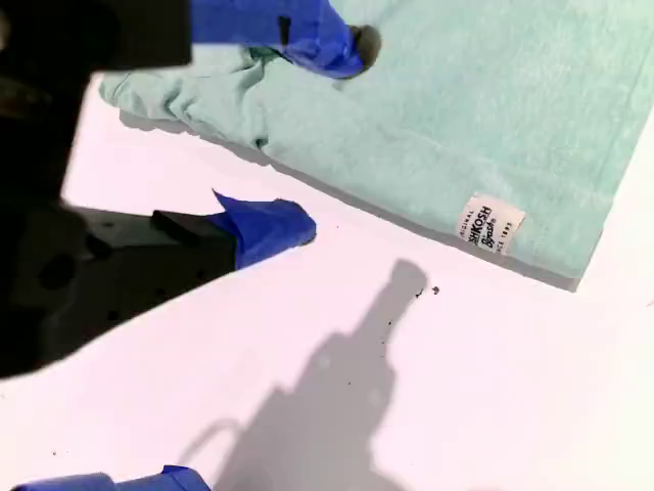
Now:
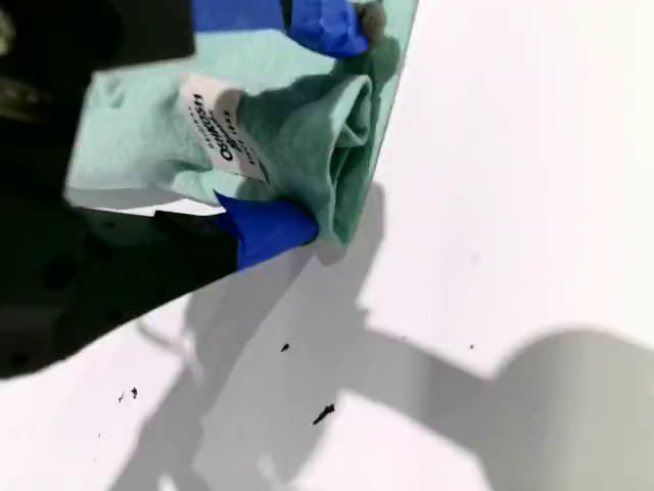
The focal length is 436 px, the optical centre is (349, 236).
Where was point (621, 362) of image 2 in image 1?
out of view
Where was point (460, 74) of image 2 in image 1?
out of view
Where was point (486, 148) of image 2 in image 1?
out of view
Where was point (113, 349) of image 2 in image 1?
[356, 271]
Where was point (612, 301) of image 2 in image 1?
out of view
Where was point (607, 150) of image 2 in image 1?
out of view
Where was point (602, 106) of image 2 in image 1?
out of view
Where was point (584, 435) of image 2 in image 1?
out of view
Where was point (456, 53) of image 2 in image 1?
out of view
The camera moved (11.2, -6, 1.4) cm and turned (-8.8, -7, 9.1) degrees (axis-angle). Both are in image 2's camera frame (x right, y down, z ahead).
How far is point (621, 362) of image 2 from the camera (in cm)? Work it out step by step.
Match in image 1: out of view, so can't triangulate
Estimated depth ≈ 7.7 cm
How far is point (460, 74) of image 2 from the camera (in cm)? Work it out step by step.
Match in image 1: out of view, so can't triangulate
Estimated depth ≈ 9.1 cm
